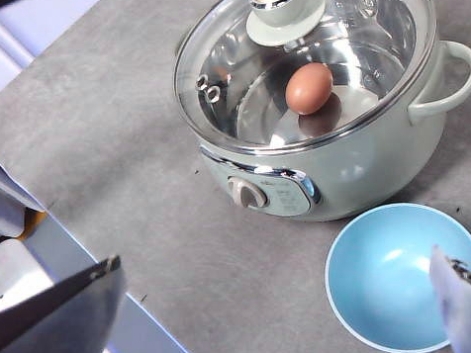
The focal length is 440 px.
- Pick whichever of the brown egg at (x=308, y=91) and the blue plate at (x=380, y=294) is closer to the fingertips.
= blue plate
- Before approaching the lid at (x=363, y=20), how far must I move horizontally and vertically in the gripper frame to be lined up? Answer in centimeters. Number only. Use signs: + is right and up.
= +7.9, +6.2
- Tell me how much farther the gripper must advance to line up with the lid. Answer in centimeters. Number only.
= 34.0
